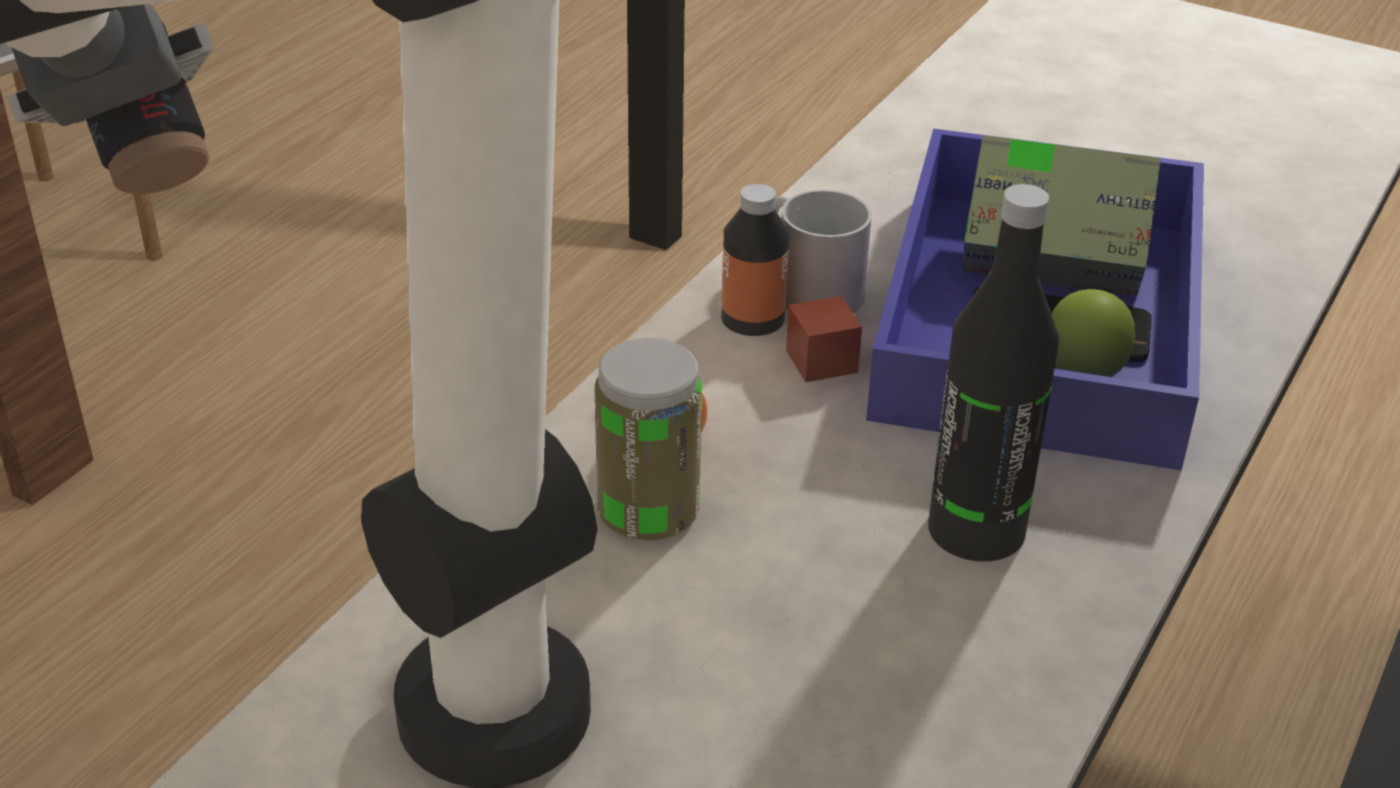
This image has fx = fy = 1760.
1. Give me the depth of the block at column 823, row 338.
1.49 metres
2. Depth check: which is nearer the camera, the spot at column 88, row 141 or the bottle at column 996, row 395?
the bottle at column 996, row 395
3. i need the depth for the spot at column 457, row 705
1.15 metres
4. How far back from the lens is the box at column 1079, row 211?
1.59 metres
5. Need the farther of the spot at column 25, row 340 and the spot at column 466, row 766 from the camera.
the spot at column 25, row 340
